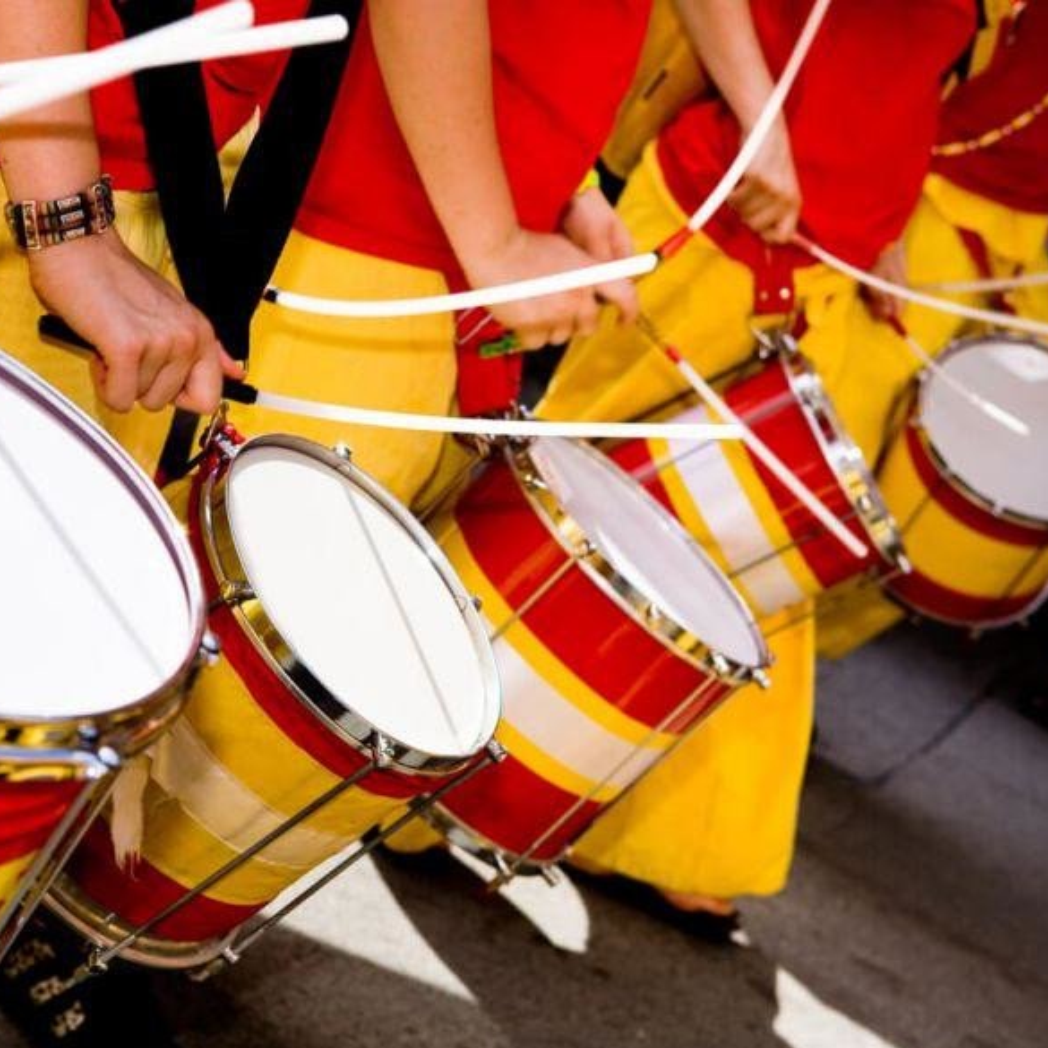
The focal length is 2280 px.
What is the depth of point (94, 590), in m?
1.287
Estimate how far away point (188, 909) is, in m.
1.568
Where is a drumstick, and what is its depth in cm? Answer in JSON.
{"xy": [432, 421], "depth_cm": 157.6}
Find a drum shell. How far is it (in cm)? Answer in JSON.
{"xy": [231, 801], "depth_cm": 150.9}
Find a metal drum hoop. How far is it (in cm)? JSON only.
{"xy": [278, 642], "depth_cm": 144.1}
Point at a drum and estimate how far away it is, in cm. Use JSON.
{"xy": [289, 708], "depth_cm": 145.4}
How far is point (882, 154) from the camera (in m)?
2.269
